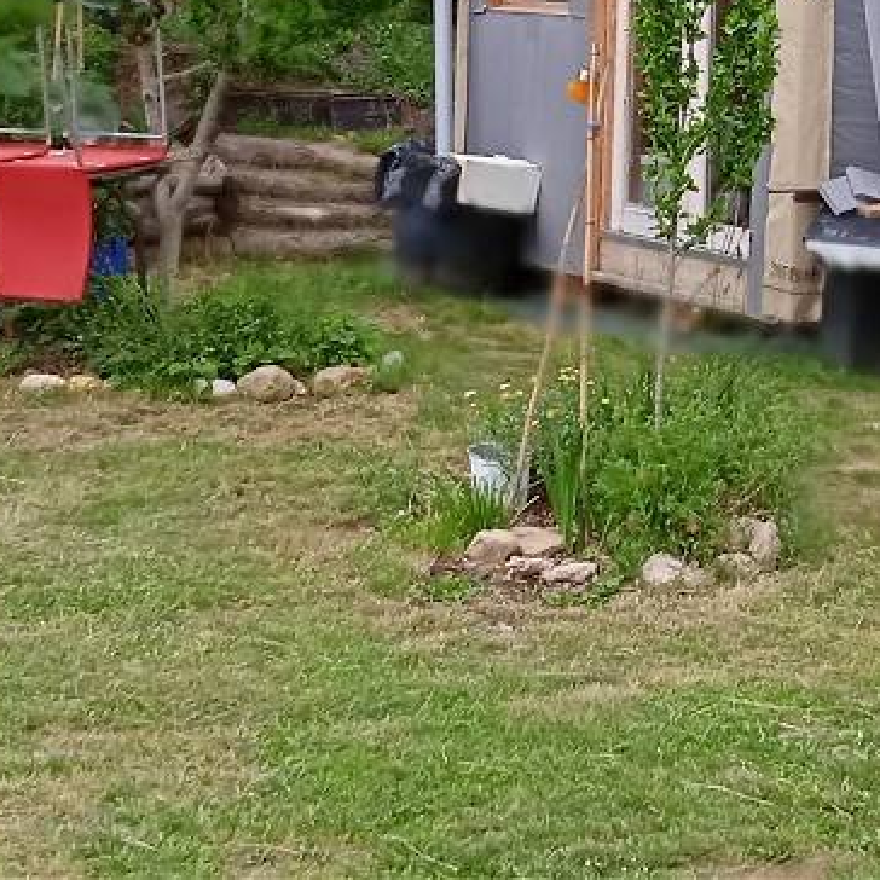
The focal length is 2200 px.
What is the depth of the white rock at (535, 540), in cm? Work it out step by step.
Endpoints: (517, 542), (566, 543)
Actual size: about 12.5 cm
Size in the image = sqrt((566 - 517)^2 + (543 - 542)^2) = 49 px
Depth = focal length * actual size / size in the image = 2200 * 12.5 / 49 = 561.2 cm
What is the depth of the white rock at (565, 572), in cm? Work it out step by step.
Endpoints: (540, 573), (598, 573)
Actual size: about 13.9 cm
Size in the image = 598 - 540 = 58 px
Depth = focal length * actual size / size in the image = 2200 * 13.9 / 58 = 527.2 cm
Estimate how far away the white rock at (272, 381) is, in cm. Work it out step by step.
Endpoints: (235, 386), (302, 386)
Actual size: about 22.4 cm
Size in the image = 302 - 235 = 67 px
Depth = focal length * actual size / size in the image = 2200 * 22.4 / 67 = 735.5 cm
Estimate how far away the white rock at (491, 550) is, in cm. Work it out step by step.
Endpoints: (464, 549), (519, 548)
Actual size: about 13.7 cm
Size in the image = sqrt((519 - 464)^2 + (549 - 548)^2) = 55 px
Depth = focal length * actual size / size in the image = 2200 * 13.7 / 55 = 548.0 cm
